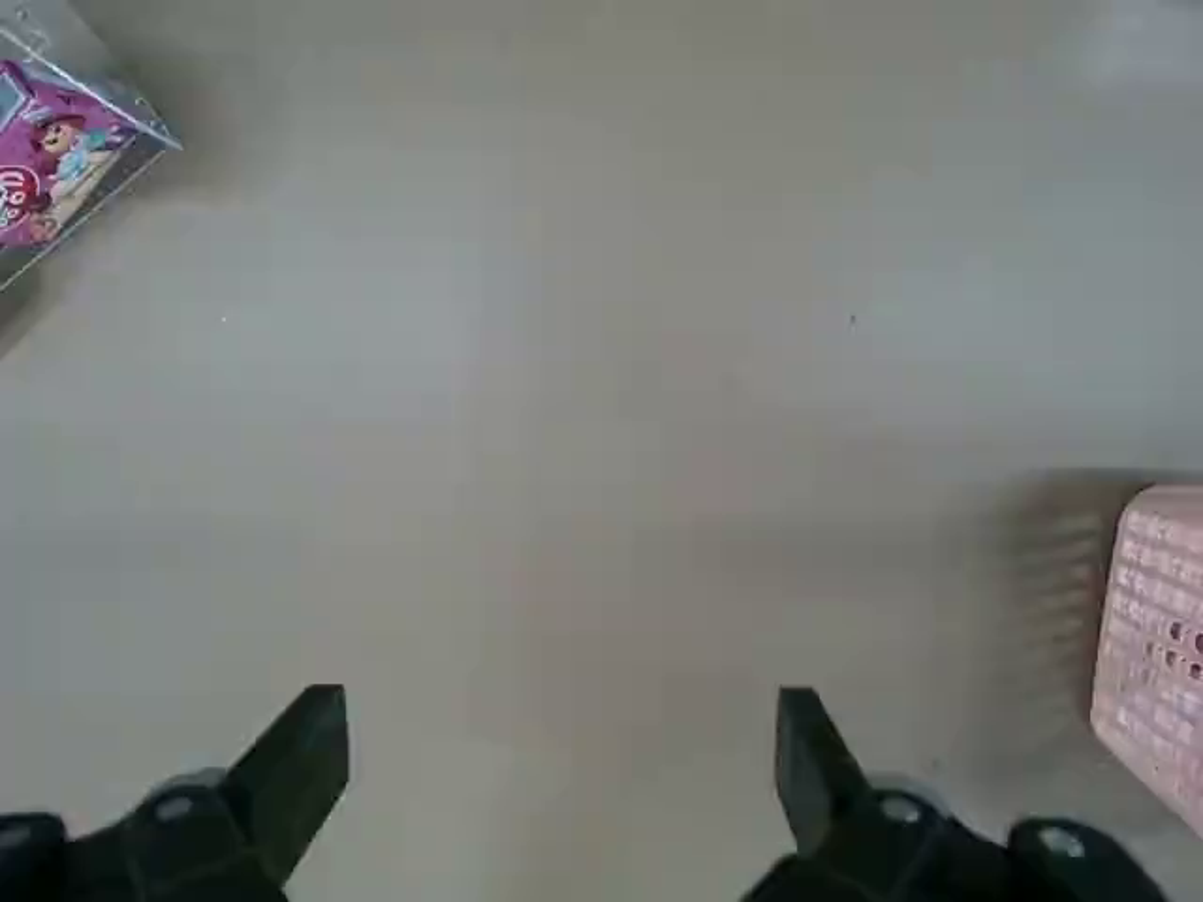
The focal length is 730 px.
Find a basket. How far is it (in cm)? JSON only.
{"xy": [1156, 639], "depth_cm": 53.6}
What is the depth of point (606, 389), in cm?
59.3
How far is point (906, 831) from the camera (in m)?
0.090
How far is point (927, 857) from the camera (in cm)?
8.7
